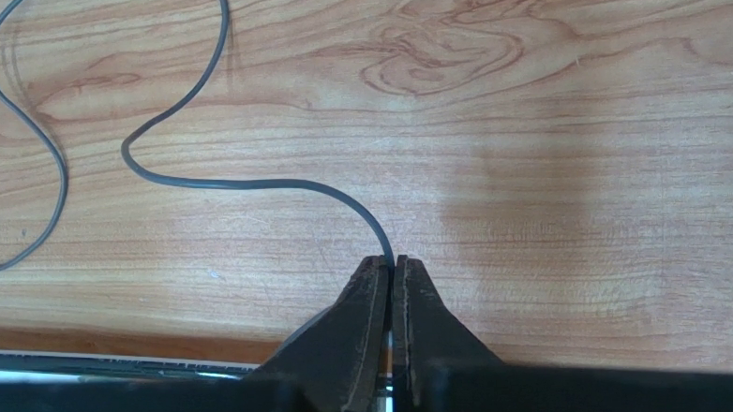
[request] Taking depth into account, what's the distance between point (594, 285) and point (596, 11)?
Options: 13 centimeters | 7 centimeters
[reply] 7 centimeters
[request] What's the straight distance from point (665, 238) over to point (234, 188)?
Options: 20 centimeters | 49 centimeters | 13 centimeters | 32 centimeters
[reply] 13 centimeters
[request] Checking: how far is point (596, 11) from my camera right now?
Options: 15 centimeters | 33 centimeters
[reply] 15 centimeters
[request] In the actual world, point (336, 61) is how far from point (692, 340)?
Options: 13 centimeters | 27 centimeters
[reply] 13 centimeters
[request] Depth estimate for point (594, 285), please.
Options: 17 centimeters | 11 centimeters
[reply] 17 centimeters
[request] Camera-to-point (653, 229) range?
Options: 16 centimeters | 52 centimeters | 29 centimeters | 9 centimeters
[reply] 16 centimeters
[request] depth from camera for point (665, 238)
Options: 26 centimeters | 10 centimeters | 16 centimeters
[reply] 16 centimeters
